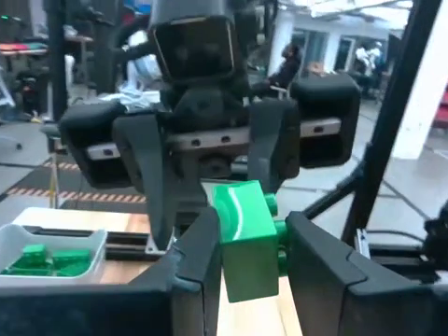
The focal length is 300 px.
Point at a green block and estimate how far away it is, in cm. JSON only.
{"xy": [245, 237], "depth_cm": 9.4}
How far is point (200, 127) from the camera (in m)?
0.196
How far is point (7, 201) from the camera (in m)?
2.267
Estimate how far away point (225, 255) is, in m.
0.096
